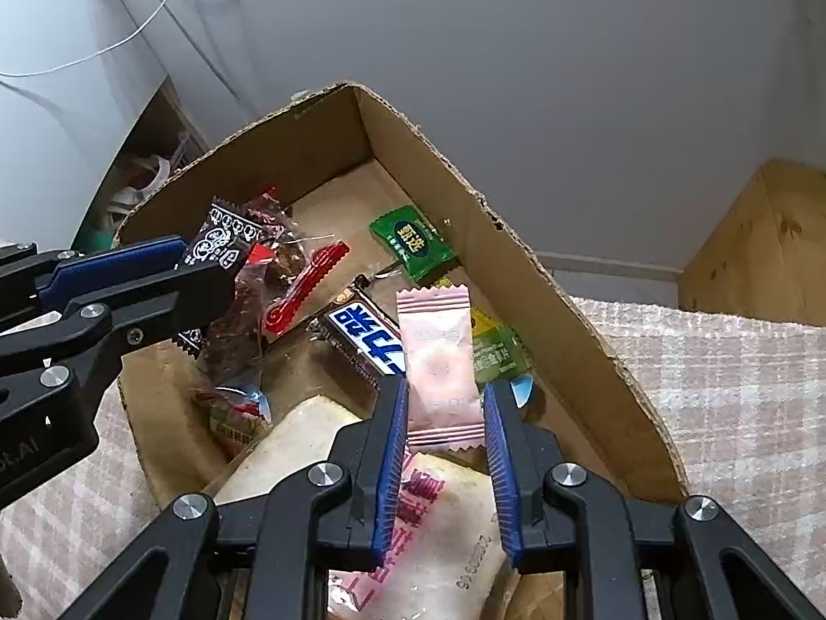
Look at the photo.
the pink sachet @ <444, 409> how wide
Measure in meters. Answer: around 0.019 m
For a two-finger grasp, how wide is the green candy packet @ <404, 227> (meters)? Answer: around 0.023 m
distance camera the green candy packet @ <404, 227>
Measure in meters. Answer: around 0.225 m
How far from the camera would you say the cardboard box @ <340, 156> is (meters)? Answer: around 0.248 m
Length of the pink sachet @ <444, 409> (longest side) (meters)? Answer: around 0.047 m
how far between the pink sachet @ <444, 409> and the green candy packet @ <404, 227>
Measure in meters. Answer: around 0.126 m
